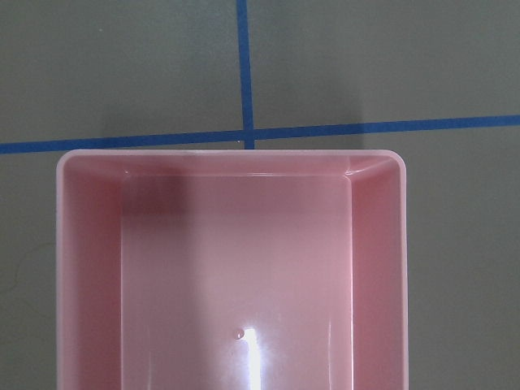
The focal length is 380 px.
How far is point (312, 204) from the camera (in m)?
0.37
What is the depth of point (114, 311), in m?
0.35
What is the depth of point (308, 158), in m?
0.28
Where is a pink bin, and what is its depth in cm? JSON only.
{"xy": [244, 270], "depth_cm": 36.4}
